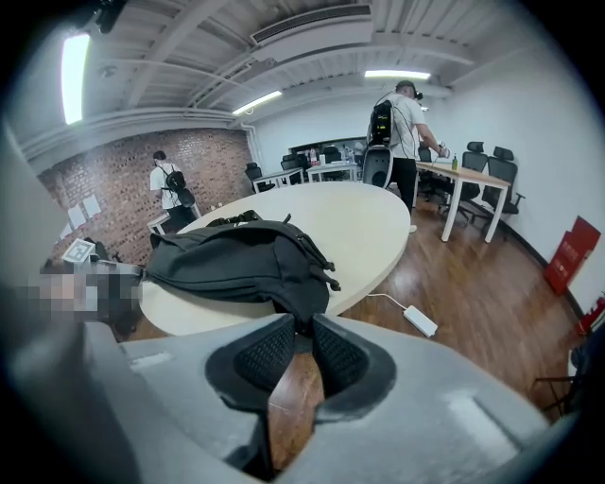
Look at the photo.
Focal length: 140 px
Input: Which is the more faraway one, the spot at pixel x=199, y=198 or the spot at pixel x=324, y=122?
Output: Measured from the camera, the farther of the spot at pixel x=199, y=198 and the spot at pixel x=324, y=122 is the spot at pixel x=324, y=122.
Input: Which is the more faraway one, the spot at pixel x=237, y=136 or the spot at pixel x=389, y=204?
Output: Measured from the camera, the farther of the spot at pixel x=237, y=136 and the spot at pixel x=389, y=204 is the spot at pixel x=237, y=136.
Input: Which is the more faraway one, the spot at pixel x=378, y=211 or the spot at pixel x=246, y=149?
Output: Measured from the camera, the farther of the spot at pixel x=378, y=211 and the spot at pixel x=246, y=149 is the spot at pixel x=246, y=149.
